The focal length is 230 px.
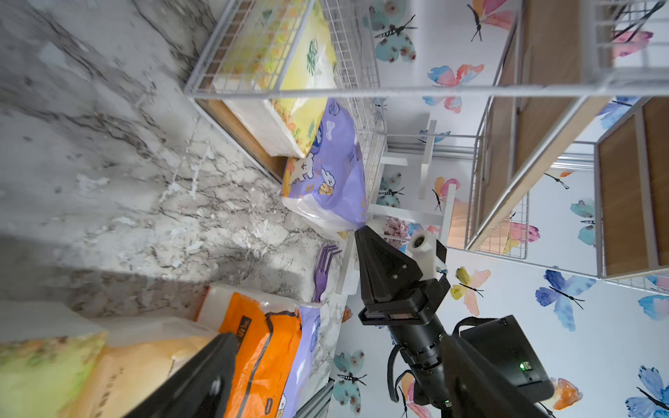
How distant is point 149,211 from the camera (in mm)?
166

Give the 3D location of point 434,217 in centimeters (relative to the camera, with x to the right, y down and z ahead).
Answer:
(25.6, 1.0, 62.1)

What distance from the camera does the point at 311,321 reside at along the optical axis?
318mm

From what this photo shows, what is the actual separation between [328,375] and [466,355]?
29.36 inches

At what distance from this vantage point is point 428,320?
0.687 feet

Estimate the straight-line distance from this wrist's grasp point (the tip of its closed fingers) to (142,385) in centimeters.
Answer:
12.2

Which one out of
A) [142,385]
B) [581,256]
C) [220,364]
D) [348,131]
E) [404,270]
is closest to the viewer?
[220,364]

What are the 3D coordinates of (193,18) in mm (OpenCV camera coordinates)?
(-105, -134, 172)

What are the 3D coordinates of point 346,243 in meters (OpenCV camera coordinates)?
(0.022, 0.072, 0.597)

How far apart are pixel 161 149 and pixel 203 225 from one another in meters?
0.068

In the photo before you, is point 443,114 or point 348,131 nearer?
point 348,131

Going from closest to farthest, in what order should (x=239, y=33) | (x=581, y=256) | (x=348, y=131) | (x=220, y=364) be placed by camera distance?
1. (x=220, y=364)
2. (x=239, y=33)
3. (x=348, y=131)
4. (x=581, y=256)

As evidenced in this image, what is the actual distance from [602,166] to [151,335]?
0.543 m

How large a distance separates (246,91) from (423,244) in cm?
25.3

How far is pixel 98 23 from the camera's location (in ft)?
0.419

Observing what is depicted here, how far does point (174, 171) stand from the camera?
178 millimetres

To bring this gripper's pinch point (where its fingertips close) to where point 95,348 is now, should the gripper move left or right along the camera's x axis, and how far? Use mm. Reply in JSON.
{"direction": "left", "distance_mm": 114}

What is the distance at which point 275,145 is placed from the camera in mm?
225

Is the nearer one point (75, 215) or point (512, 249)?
point (75, 215)

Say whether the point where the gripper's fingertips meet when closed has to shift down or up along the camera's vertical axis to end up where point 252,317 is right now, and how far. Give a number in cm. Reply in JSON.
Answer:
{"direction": "down", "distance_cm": 3.3}

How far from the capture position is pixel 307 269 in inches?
16.70

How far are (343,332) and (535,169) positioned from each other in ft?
2.287

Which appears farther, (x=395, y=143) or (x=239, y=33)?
(x=395, y=143)

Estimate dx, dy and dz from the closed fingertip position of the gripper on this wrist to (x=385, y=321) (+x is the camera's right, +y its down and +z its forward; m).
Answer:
(0.049, 0.054, 0.146)

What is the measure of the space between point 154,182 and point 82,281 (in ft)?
0.223

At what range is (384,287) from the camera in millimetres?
232

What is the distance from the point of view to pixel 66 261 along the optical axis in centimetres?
13.2
